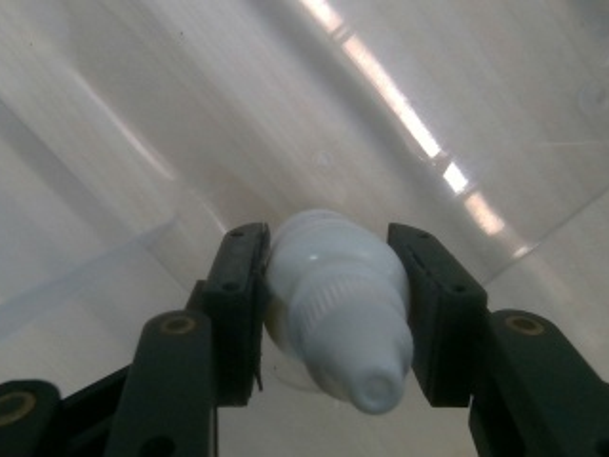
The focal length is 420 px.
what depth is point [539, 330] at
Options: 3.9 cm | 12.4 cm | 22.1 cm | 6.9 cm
6.9 cm
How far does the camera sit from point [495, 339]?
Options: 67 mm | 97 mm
67 mm
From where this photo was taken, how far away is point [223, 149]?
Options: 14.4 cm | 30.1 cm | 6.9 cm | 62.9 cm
14.4 cm
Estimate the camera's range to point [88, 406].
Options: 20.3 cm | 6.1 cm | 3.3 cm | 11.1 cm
6.1 cm
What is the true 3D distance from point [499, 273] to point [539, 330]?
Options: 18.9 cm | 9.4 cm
9.4 cm
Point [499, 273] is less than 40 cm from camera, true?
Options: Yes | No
Yes
